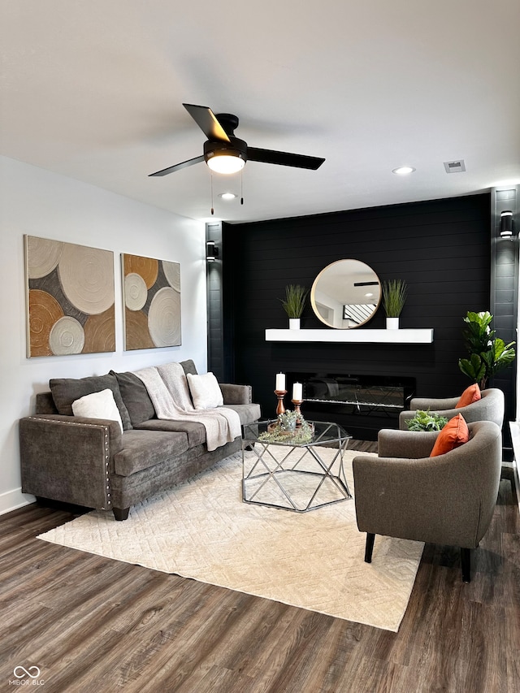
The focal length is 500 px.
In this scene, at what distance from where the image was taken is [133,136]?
3357 millimetres

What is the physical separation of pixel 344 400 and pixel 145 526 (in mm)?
3151

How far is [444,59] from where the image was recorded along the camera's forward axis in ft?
7.99

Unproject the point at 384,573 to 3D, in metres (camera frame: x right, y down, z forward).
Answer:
(0.68, 1.23, 2.70)

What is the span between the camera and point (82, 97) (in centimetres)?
277

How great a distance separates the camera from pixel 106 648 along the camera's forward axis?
6.97 ft

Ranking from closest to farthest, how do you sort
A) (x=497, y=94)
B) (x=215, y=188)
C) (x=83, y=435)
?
1. (x=497, y=94)
2. (x=83, y=435)
3. (x=215, y=188)

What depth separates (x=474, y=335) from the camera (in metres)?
4.66

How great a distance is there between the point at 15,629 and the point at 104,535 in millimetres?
974

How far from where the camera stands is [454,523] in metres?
2.53

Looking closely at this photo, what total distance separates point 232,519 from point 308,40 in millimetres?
2887

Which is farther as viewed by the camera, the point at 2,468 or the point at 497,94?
the point at 2,468

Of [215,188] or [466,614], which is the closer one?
[466,614]

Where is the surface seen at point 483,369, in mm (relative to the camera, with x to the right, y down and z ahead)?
(2053, 209, 4566)

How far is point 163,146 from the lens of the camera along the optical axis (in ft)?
11.6

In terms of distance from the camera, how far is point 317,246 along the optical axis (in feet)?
19.6

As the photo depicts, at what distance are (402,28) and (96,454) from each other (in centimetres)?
302

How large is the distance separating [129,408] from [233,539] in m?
1.75

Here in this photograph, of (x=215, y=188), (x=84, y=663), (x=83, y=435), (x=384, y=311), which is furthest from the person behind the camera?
(x=384, y=311)

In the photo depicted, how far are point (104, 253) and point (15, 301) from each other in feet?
3.50

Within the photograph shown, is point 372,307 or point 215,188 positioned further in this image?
point 372,307

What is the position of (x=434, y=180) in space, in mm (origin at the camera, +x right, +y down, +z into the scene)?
(1578, -1501, 4508)

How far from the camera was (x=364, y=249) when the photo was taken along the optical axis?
5.71m
